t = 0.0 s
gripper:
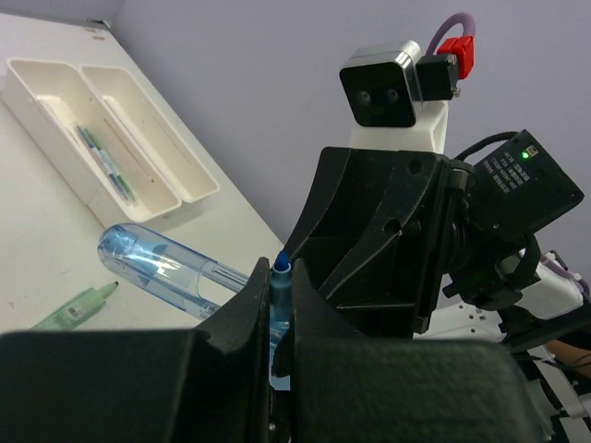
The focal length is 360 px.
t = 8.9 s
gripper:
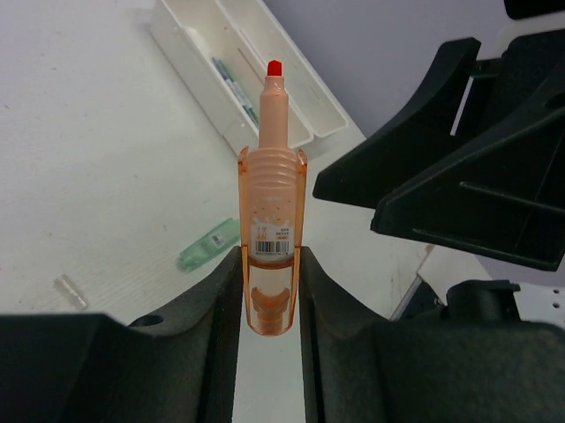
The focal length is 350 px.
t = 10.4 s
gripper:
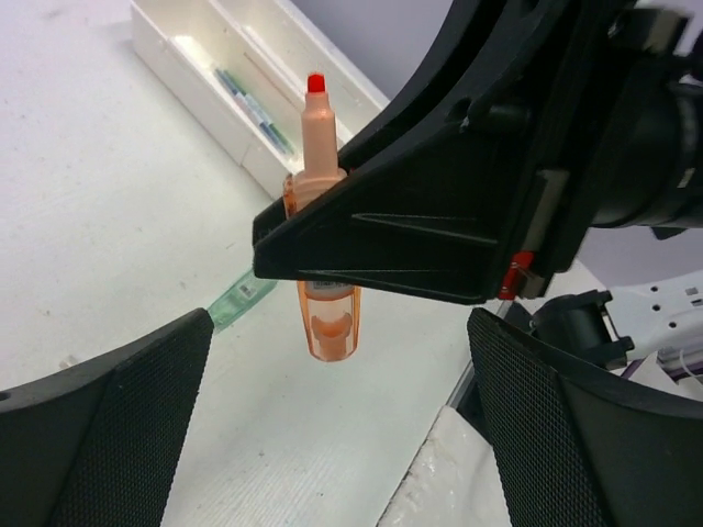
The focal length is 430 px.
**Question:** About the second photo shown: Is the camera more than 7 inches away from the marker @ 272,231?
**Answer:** No

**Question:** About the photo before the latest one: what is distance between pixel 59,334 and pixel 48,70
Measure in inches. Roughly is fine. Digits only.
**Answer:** 17

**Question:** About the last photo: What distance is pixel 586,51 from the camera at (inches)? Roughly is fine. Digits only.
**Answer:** 4

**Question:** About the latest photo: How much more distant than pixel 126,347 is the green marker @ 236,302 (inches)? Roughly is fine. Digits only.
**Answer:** 11

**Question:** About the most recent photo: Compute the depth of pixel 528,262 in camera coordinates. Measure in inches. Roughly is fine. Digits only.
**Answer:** 6

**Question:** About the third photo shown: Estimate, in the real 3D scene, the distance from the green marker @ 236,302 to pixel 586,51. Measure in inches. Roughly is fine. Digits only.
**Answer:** 13

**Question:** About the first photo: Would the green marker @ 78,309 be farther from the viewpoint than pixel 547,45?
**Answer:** No

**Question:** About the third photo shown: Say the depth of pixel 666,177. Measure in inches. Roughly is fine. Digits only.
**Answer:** 6

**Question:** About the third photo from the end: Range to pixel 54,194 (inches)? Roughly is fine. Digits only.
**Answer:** 18

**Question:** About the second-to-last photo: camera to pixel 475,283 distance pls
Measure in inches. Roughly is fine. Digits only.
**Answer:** 16

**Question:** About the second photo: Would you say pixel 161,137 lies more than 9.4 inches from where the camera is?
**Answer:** Yes

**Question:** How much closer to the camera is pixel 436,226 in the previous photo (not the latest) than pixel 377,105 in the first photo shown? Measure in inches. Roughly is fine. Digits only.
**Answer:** 3

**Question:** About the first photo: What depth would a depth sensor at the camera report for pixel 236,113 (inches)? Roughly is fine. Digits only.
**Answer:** 30

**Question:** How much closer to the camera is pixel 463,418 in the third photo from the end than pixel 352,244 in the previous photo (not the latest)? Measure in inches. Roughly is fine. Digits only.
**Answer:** 19

